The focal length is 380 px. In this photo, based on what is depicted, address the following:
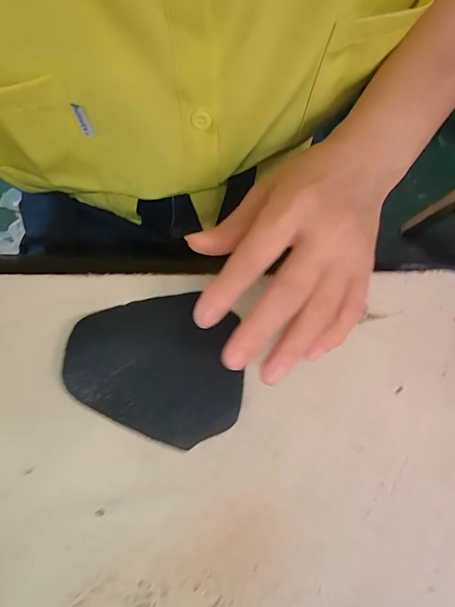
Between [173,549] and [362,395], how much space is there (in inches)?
5.12

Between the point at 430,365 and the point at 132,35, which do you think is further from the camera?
the point at 430,365

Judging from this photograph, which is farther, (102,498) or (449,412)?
(449,412)

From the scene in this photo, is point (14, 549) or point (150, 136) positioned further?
point (150, 136)

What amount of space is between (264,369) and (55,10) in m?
0.203

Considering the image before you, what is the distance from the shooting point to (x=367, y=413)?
21.9cm

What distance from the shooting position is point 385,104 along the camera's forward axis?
9.17 inches

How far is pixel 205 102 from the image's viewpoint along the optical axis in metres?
0.226

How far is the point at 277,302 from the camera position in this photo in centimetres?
19.3

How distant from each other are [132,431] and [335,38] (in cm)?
24.0

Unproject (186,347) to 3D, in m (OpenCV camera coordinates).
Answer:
(-0.025, 0.026, 0.225)

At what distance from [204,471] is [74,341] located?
10.3 cm

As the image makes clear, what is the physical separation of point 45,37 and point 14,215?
1.072 m

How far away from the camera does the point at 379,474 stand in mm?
209

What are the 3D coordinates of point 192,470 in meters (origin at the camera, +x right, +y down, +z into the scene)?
(-0.019, 0.090, 0.205)

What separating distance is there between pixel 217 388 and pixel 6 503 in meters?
0.125

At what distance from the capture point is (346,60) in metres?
0.232

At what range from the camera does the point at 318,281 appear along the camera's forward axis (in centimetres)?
19.6

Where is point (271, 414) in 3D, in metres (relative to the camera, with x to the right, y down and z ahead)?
(0.024, 0.062, 0.215)

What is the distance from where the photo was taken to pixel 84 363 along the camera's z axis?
215mm

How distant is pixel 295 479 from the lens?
8.13 inches
